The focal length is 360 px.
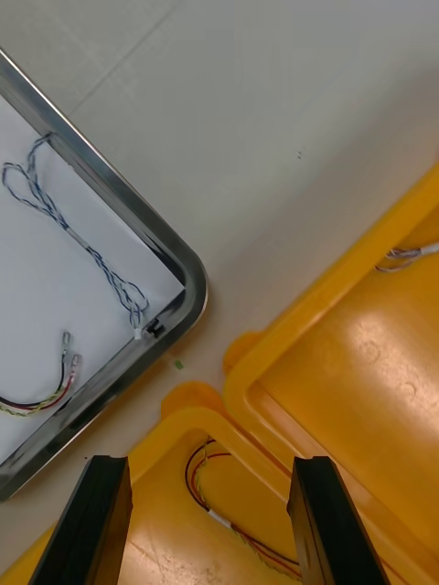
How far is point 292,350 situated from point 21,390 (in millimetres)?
219

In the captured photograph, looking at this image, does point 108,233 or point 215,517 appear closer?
point 108,233

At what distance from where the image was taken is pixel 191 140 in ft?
0.895

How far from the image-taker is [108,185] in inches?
9.52

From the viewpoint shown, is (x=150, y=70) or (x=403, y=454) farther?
(x=403, y=454)

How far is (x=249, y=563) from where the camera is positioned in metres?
0.321

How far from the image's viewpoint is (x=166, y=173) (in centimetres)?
27.5

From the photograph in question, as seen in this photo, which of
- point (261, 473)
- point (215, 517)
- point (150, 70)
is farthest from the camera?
point (215, 517)

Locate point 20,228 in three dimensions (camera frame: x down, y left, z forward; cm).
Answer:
(-4.8, 14.3, 26.8)

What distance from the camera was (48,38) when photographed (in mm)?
255

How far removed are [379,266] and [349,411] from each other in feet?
0.414

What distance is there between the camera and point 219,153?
0.276m

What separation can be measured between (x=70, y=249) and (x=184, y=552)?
278 millimetres

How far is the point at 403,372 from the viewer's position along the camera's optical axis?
1.008ft

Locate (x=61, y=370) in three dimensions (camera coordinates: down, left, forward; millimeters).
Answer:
(62, 118, 284)

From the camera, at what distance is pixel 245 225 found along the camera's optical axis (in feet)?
0.936

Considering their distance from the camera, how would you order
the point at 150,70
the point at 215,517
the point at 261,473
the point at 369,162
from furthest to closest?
the point at 215,517
the point at 369,162
the point at 150,70
the point at 261,473

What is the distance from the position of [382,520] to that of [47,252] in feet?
1.128

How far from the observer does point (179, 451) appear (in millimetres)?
302

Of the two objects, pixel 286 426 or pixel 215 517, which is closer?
pixel 286 426

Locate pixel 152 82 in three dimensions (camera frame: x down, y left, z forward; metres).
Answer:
(-0.155, 0.044, 0.265)

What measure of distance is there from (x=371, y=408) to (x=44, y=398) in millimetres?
273
